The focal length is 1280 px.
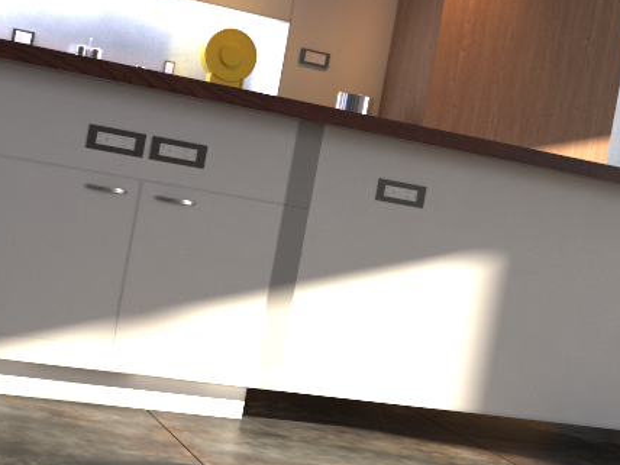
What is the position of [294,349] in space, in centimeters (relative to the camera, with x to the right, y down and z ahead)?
(-4, 35, 385)

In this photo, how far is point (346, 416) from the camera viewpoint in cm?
425

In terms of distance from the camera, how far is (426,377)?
13.2ft

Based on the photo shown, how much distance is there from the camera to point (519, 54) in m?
6.39

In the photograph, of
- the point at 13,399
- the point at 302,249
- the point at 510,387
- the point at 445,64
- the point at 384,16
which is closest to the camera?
the point at 13,399

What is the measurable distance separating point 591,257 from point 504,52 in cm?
238

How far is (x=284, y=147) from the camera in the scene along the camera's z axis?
12.4 feet

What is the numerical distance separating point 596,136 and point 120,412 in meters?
3.69

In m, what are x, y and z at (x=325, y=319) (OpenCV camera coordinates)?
(0.05, 0.26, 3.88)

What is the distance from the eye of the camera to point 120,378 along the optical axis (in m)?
3.74

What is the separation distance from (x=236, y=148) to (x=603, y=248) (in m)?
1.30

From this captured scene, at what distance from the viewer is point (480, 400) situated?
409 cm

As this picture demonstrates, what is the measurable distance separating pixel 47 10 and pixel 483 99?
220 centimetres

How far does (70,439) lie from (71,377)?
1.63 feet

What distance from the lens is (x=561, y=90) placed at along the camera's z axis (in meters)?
6.49

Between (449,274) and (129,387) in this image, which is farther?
(449,274)

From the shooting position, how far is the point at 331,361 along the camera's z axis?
154 inches

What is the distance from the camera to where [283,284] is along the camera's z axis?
3820 mm

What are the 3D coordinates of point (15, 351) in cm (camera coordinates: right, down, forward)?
(-81, 33, 357)

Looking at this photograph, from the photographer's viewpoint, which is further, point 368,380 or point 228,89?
point 368,380

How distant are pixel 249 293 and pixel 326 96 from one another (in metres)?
3.00

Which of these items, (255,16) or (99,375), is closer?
(99,375)

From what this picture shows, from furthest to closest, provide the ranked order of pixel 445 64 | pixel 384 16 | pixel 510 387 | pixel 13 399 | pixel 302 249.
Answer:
pixel 384 16, pixel 445 64, pixel 510 387, pixel 302 249, pixel 13 399
